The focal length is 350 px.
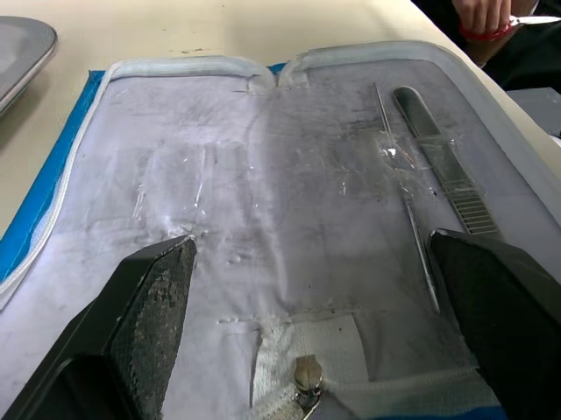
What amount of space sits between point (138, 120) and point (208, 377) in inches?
4.45

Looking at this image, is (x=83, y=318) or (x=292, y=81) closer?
(x=83, y=318)

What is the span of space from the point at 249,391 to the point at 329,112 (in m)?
0.115

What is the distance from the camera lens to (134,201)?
119 millimetres

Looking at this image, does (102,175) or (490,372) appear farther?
(102,175)

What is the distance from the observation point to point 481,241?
0.079 meters

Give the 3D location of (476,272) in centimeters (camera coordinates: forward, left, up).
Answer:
(7.6, -4.3, -1.4)

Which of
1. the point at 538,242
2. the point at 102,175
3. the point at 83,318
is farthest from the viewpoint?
the point at 102,175

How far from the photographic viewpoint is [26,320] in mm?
96

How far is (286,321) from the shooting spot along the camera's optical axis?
9.6cm

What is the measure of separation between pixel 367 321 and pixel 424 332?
0.015 metres

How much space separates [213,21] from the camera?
9.80 inches

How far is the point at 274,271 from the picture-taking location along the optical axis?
0.106 m

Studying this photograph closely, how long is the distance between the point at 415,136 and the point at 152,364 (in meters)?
0.122

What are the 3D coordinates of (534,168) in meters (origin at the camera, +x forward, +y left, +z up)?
(0.120, -0.089, 0.015)

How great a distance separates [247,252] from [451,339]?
62 millimetres

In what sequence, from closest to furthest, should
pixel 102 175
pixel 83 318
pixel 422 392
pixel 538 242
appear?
pixel 83 318, pixel 422 392, pixel 538 242, pixel 102 175

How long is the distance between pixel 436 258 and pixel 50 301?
0.113m

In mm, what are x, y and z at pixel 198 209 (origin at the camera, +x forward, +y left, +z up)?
(118, 28, 0)

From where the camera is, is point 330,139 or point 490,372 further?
point 330,139

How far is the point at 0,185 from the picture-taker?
13.4cm

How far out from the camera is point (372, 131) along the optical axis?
14.2cm

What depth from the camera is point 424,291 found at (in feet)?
0.317
